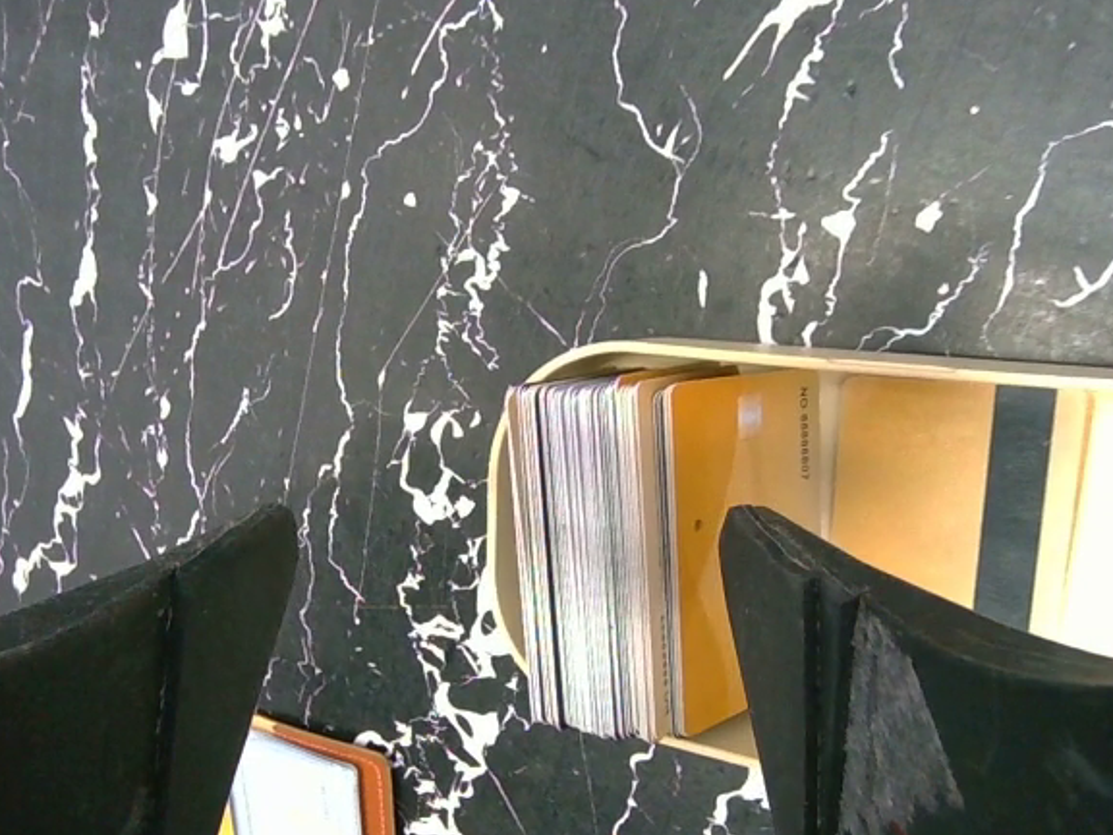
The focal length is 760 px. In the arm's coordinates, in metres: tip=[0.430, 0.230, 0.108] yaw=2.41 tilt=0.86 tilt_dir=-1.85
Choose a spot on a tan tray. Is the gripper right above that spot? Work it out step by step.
Tan tray: at (729, 743)
Where the gripper would land: (568, 488)
Offset right in the picture ≈ 0.035 m
Offset up in the picture ≈ -0.065 m
Picture right, in the arm's axes = (cos(yaw), sin(yaw)) = (cos(2.41), sin(2.41)) = (-0.744, 0.668)
Picture up, in the arm's axes = (-sin(yaw), cos(yaw)) = (-0.668, -0.744)
Move = offset right × picture right + offset up × picture up = 0.035 × (-0.744, 0.668) + (-0.065) × (-0.668, -0.744) = (0.017, 0.072) m
New position = tip + move = (0.430, 0.230) + (0.017, 0.072) = (0.447, 0.302) m
Distance to move = √(0.017² + 0.072²) = 0.074 m
Lined up (within 0.02 m)? 0.074 ≥ 0.02, so no
